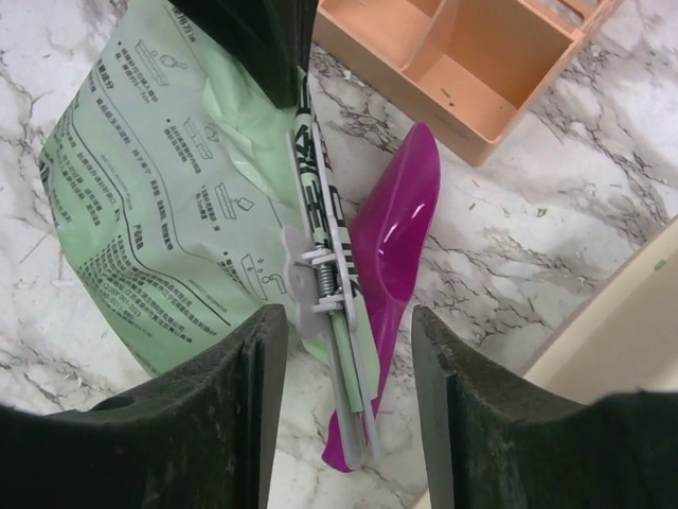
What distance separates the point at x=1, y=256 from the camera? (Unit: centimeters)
approximately 34.8 cm
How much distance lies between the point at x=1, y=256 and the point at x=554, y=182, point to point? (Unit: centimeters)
approximately 41.6 cm
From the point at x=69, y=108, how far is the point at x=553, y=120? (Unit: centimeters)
approximately 33.2 cm
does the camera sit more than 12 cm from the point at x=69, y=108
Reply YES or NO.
YES
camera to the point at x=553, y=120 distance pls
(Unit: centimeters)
approximately 35.4 cm
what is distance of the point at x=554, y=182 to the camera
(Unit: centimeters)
approximately 34.3 cm
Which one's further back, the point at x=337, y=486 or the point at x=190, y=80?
the point at x=337, y=486
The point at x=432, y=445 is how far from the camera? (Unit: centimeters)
approximately 11.6 cm
